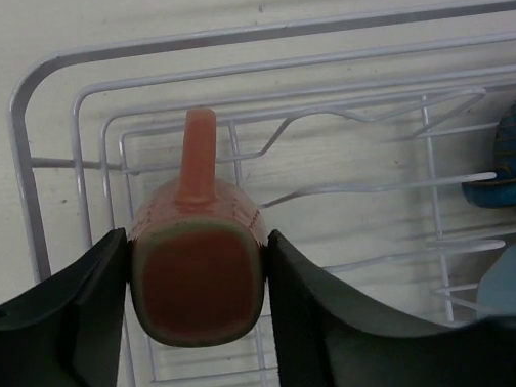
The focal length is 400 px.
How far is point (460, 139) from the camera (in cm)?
24.2
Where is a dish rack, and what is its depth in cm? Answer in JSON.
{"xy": [377, 129], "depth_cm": 24.2}
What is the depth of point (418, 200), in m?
0.24
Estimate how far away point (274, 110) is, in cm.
24.0
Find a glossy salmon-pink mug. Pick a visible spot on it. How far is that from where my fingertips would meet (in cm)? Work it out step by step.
Where the fingertips would meet: pixel (195, 230), depth ≈ 14.9 cm
Glossy salmon-pink mug: pixel (199, 233), depth ≈ 12.7 cm
Forward = object depth - fingertip depth = 12.7 - 14.9 = -2.2 cm
Right of the fingertips ≈ 0.1 cm
Down from the fingertips ≈ -0.1 cm
Total distance = √(forward² + right² + down²) = √((-2.2)² + 0.1² + (-0.1)²) = 2.2 cm
